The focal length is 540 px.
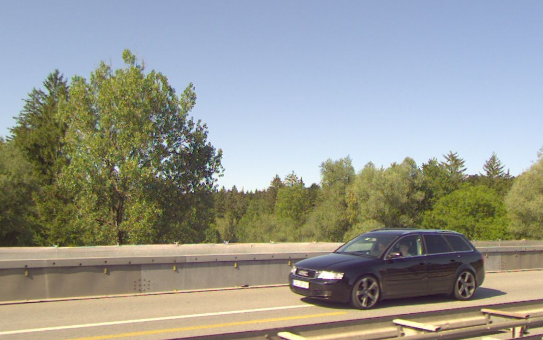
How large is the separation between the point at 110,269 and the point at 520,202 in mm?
61574

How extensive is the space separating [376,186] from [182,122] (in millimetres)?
36990

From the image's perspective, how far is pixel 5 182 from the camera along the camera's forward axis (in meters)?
29.6

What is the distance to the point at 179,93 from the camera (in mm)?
47640

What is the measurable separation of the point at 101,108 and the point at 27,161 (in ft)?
35.8

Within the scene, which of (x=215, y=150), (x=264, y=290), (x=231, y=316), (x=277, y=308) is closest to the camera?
(x=231, y=316)

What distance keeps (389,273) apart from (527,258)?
3.63m

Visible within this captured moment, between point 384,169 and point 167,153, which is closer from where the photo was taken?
point 167,153

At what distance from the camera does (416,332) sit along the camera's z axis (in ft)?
15.2

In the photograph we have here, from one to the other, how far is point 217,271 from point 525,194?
6437 centimetres

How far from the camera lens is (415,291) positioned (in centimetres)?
1146

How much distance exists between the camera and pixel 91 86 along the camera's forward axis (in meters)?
47.9

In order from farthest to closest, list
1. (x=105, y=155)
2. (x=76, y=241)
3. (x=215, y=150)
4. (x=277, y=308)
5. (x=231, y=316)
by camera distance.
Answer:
(x=215, y=150)
(x=105, y=155)
(x=76, y=241)
(x=277, y=308)
(x=231, y=316)

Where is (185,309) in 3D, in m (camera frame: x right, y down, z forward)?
(-1.45, 2.24, 8.86)

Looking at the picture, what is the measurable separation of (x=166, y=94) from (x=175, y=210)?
11.5m

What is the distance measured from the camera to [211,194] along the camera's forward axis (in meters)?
47.5

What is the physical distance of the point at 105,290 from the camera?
34.3ft

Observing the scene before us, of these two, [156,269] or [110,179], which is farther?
[110,179]

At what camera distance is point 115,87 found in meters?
39.8

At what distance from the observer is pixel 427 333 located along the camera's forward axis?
467 centimetres

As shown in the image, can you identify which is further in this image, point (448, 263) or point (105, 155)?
point (105, 155)

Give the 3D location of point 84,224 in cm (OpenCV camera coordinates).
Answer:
(-725, 202, 2042)

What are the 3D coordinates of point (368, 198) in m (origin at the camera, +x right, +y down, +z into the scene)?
(13.16, 3.83, 74.18)
